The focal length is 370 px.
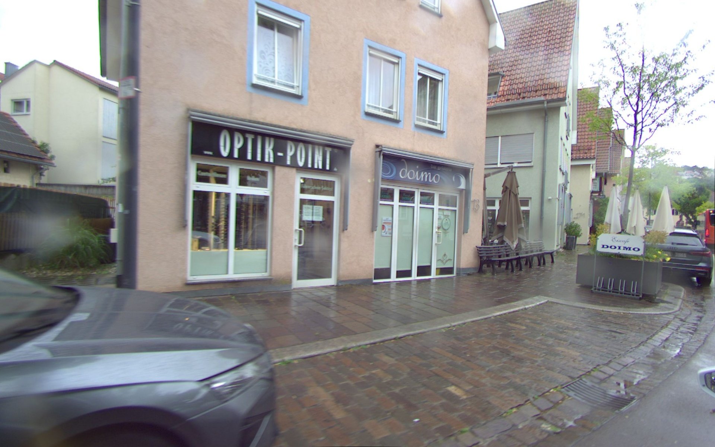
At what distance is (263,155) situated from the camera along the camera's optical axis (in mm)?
6688

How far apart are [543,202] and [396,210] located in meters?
10.3

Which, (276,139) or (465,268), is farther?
(465,268)

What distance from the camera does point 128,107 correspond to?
3.68 m

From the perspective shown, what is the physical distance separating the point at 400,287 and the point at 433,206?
2.19 metres

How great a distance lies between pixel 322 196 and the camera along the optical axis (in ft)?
24.9

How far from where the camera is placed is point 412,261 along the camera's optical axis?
919 centimetres

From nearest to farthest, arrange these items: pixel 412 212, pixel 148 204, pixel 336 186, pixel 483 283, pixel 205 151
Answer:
pixel 148 204
pixel 205 151
pixel 336 186
pixel 483 283
pixel 412 212

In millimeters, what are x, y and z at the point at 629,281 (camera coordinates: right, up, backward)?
(5929, -1167, -8065)

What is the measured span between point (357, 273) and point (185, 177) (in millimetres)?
3881

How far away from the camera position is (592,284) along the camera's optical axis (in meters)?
8.41

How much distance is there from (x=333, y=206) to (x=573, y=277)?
598 centimetres

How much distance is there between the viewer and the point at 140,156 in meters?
5.63

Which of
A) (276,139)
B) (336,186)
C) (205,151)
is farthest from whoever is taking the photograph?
(336,186)

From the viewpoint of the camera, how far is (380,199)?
8515mm

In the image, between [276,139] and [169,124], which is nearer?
[169,124]

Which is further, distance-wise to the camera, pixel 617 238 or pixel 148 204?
pixel 617 238

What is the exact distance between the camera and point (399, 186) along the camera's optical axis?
28.9 ft

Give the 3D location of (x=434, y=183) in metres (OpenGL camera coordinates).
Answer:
(1.89, 1.05, -9.37)

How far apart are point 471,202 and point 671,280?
5638 mm

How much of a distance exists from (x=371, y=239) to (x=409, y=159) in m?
2.10

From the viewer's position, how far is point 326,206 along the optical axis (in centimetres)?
827

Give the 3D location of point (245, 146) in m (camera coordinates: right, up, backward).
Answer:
(-2.03, 1.37, -6.52)
